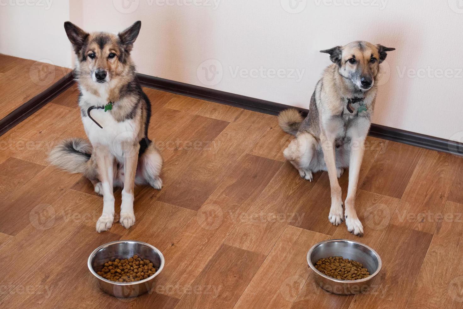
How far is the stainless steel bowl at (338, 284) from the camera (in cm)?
255.9
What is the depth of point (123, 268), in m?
2.471
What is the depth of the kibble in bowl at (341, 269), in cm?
253.7
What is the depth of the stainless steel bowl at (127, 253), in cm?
249.4
